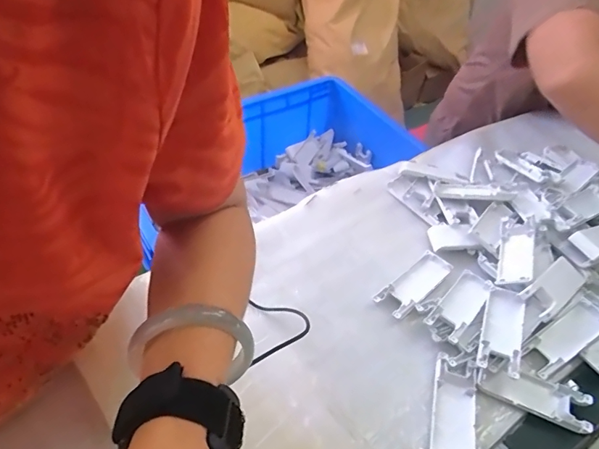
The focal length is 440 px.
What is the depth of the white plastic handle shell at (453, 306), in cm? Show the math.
Endpoints: (481, 277), (434, 340)
Physical size ≈ 8.7 cm
Apparent size = √((481 − 434)² + (340 − 277)²) = 79 px
Depth = focal length × physical size / apparent size = 440 × 8.7 / 79 = 48.5 cm
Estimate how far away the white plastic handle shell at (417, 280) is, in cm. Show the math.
Endpoints: (393, 316), (450, 263)
Physical size ≈ 9.1 cm
Apparent size = √((450 − 393)² + (316 − 263)²) = 78 px
Depth = focal length × physical size / apparent size = 440 × 9.1 / 78 = 51.3 cm
